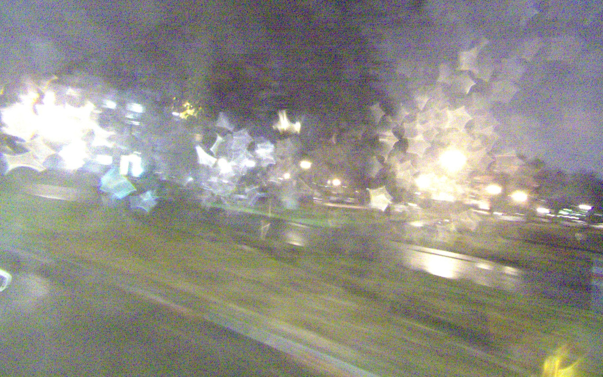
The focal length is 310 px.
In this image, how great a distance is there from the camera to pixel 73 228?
265 inches

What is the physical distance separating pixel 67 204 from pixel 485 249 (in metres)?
14.8

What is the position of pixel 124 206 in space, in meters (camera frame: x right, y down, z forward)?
(-6.84, 0.34, 11.90)

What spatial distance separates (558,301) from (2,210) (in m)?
13.3

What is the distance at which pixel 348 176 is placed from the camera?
89.5 ft

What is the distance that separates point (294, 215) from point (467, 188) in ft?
208

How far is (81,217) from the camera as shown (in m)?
8.42

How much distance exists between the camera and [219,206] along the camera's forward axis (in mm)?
14527

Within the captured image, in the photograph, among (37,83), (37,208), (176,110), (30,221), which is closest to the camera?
(30,221)

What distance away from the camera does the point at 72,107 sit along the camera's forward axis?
44.8 m

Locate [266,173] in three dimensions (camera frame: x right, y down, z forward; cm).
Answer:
(-320, -197, 2699)

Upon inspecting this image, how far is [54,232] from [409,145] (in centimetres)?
6851

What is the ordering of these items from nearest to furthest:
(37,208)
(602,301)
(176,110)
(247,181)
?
(602,301), (37,208), (176,110), (247,181)

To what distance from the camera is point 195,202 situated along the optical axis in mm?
15251

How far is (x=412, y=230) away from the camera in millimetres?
15059

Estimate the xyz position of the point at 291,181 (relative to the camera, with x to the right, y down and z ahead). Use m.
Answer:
(-0.62, -0.83, 17.06)

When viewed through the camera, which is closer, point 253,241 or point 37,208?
point 253,241

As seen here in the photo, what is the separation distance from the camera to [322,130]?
1240cm

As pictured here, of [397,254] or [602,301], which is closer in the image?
[602,301]

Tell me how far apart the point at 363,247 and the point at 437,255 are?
2.20 meters

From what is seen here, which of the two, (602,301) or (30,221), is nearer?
(602,301)

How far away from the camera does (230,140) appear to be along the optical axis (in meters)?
21.6

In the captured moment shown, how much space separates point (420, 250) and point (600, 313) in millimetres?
4690
